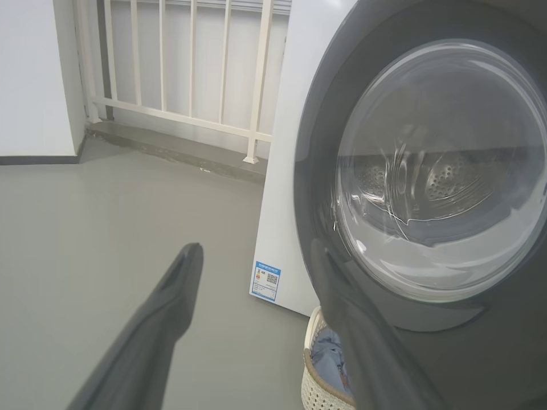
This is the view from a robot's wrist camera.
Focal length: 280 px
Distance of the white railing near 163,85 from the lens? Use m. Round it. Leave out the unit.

1.62

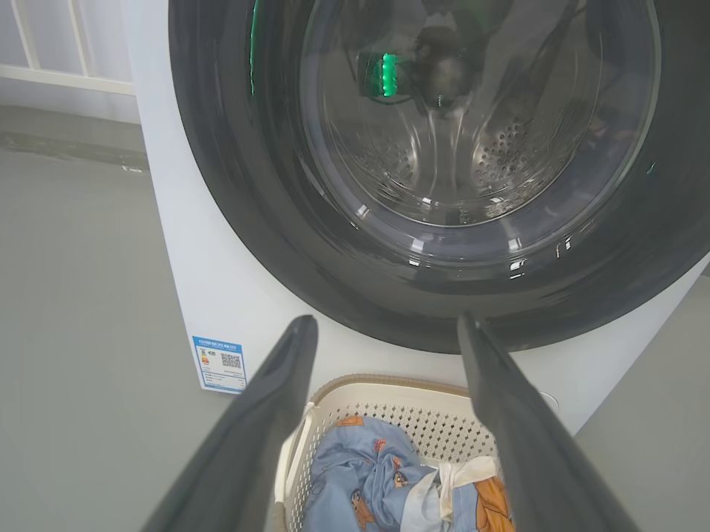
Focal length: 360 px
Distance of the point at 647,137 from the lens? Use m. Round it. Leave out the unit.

0.28

